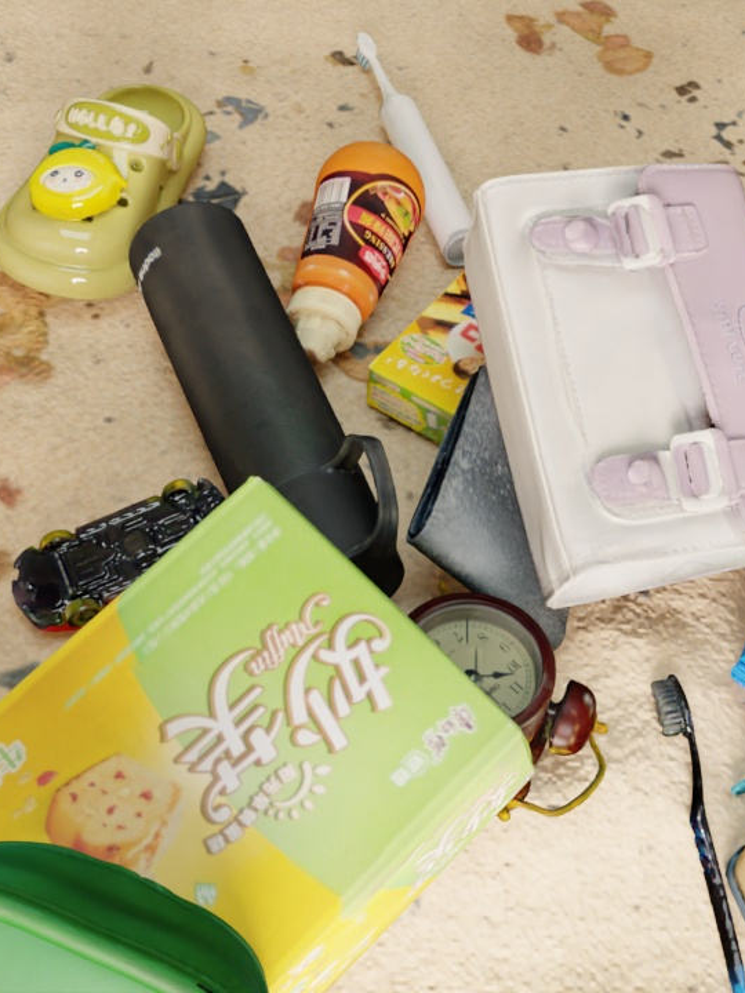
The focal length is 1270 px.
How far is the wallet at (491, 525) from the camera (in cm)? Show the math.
Edge pixels: (470, 379), (559, 647)
Real size across the line of sight ≈ 14.2 cm
Size in pixels = √((559 − 470)² + (647 − 379)²) = 282 px
Distance = focal length × real size ÷ size in pixels = 1270 × 14.2 ÷ 282 = 64.0 cm
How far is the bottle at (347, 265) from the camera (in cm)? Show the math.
Edge pixels: (379, 141), (324, 363)
Real size across the line of sight ≈ 13.1 cm
Size in pixels = √((379 − 324)² + (363 − 141)²) = 229 px
Distance = focal length × real size ÷ size in pixels = 1270 × 13.1 ÷ 229 = 72.7 cm
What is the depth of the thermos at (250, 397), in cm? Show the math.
Edge pixels: (150, 218), (389, 596)
Real size across the line of sight ≈ 22.7 cm
Size in pixels = √((389 − 150)² + (596 − 218)²) = 447 px
Distance = focal length × real size ÷ size in pixels = 1270 × 22.7 ÷ 447 = 64.5 cm
